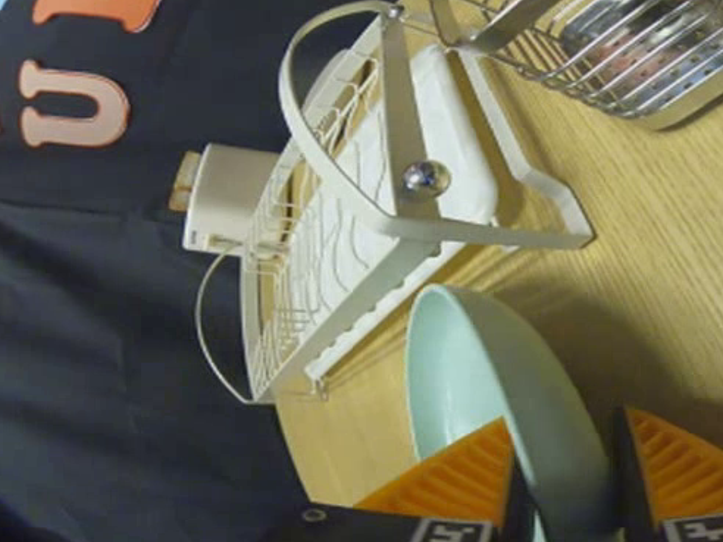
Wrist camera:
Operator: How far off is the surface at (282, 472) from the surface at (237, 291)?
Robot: Roughly 52.2 centimetres
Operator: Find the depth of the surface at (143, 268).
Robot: Roughly 117.5 centimetres
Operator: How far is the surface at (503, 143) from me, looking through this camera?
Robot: Roughly 25.4 centimetres
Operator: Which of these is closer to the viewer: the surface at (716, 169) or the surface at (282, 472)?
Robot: The surface at (716, 169)
